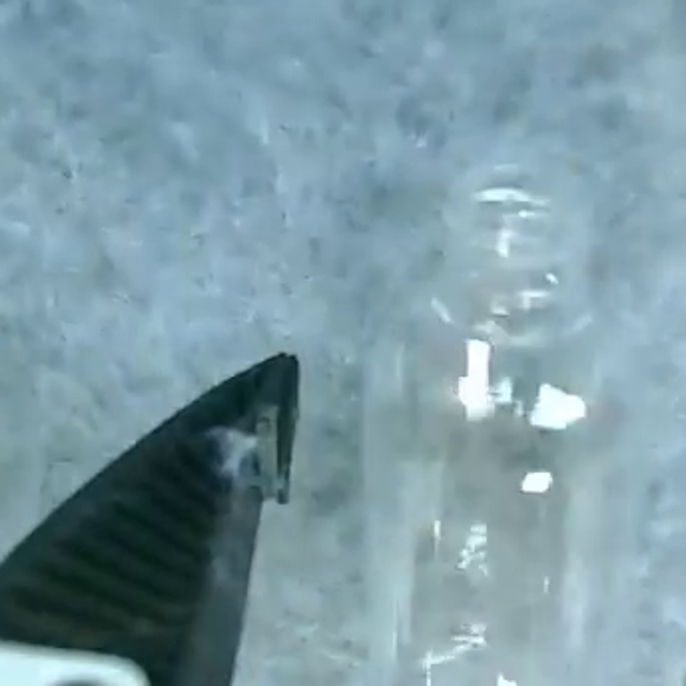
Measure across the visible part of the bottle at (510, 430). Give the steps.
True size ≈ 4.4 cm
Edges: (365, 430), (619, 430)
Size in the image = 619 − 365 = 254 px
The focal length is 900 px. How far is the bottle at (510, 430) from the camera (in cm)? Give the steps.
Depth = focal length × true size / size in the image = 900 × 4.4 / 254 = 15.6 cm
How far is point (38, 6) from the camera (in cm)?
13.1
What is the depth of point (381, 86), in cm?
13.4
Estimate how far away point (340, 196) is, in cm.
14.1
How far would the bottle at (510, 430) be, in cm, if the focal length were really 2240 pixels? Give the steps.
Depth = focal length × true size / size in the image = 2240 × 4.4 / 254 = 38.8 cm
